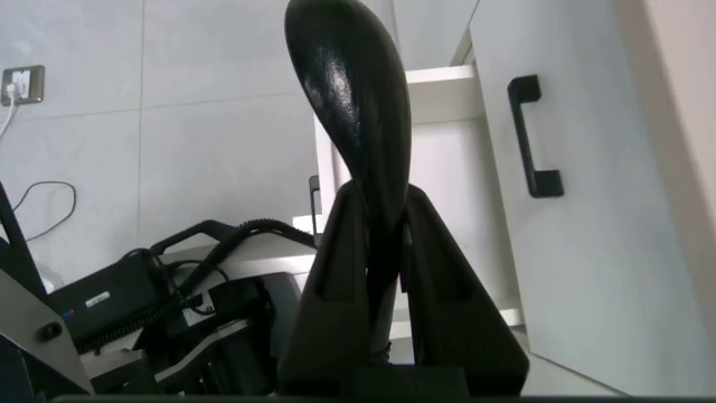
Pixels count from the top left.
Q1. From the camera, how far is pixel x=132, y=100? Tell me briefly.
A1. Pixel x=132, y=100 sits 1055 millimetres from the camera.

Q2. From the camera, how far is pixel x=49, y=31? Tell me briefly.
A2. Pixel x=49, y=31 sits 1133 millimetres from the camera.

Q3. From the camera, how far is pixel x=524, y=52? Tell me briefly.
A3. Pixel x=524, y=52 sits 304 millimetres from the camera.

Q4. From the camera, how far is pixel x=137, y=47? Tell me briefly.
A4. Pixel x=137, y=47 sits 1087 millimetres from the camera.

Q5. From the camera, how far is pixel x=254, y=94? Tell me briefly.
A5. Pixel x=254, y=94 sits 1018 millimetres from the camera.

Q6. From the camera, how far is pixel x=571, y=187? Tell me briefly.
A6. Pixel x=571, y=187 sits 260 millimetres from the camera.

